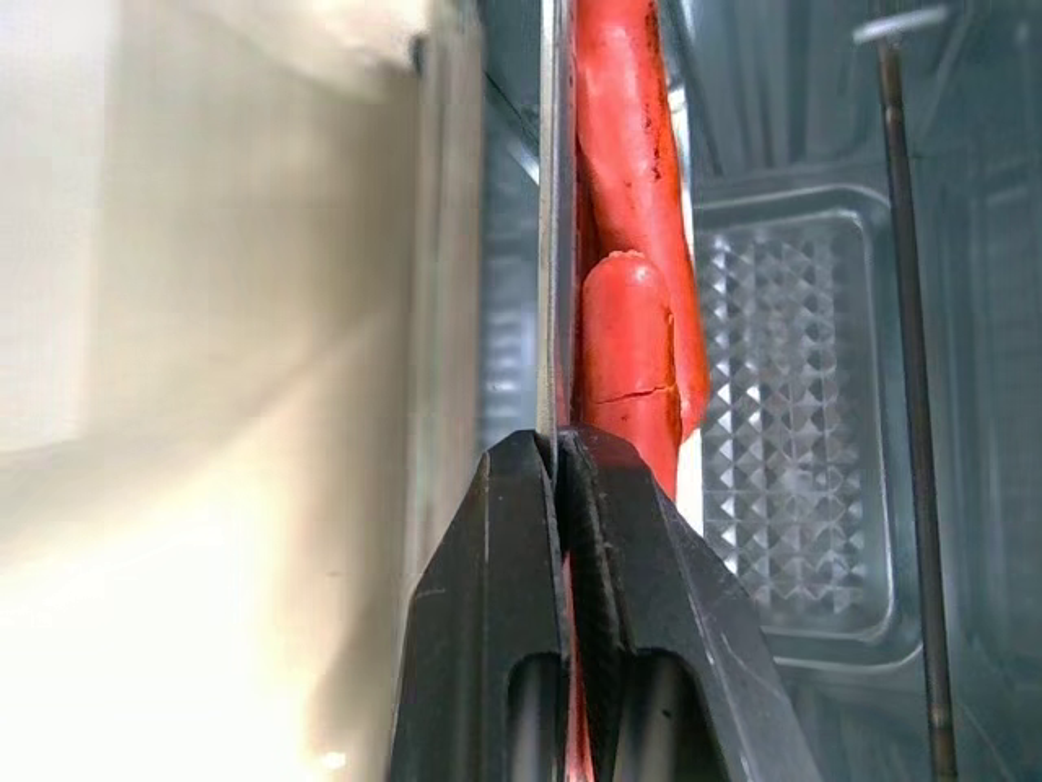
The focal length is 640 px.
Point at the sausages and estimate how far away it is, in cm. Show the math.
Location: (627, 326)
Opposite edges: (577, 374), (674, 374)
Apparent span = 674 - 577 = 97 px
True span: about 1.6 cm
Distance = focal length * true span / apparent span = 640 * 1.6 / 97 = 10.6 cm
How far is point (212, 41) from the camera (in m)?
0.18
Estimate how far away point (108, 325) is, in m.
0.15
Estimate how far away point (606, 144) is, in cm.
11.3
